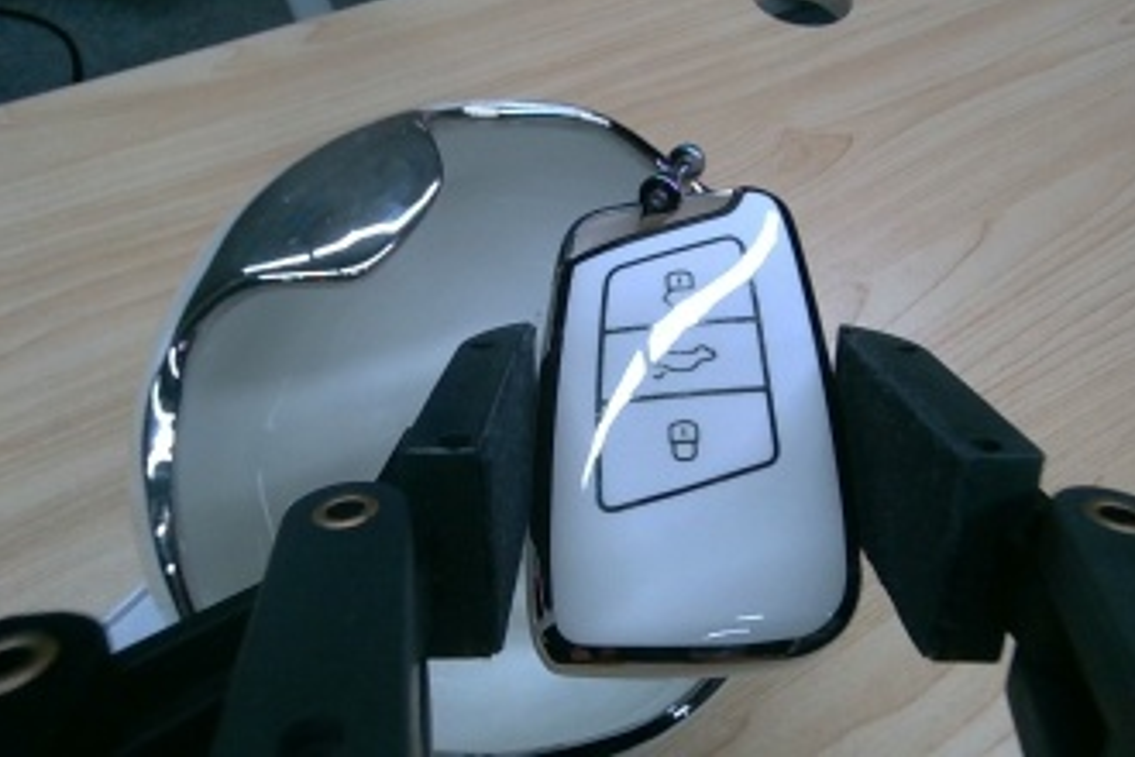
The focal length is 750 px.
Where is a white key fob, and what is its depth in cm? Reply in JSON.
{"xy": [696, 572], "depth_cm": 8.7}
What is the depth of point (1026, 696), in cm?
6.8
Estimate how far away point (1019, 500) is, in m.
0.07
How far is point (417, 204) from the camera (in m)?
0.13
